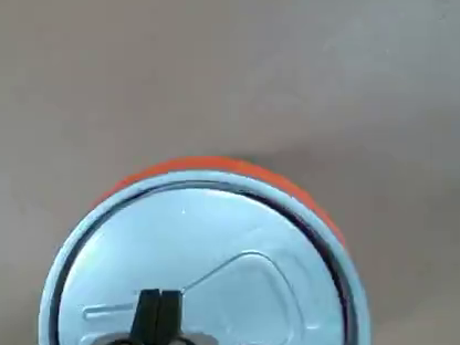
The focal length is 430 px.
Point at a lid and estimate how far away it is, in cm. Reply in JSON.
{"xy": [213, 236], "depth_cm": 20.7}
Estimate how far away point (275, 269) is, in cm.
20.5
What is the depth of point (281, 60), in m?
0.412
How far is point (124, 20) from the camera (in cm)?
42.7
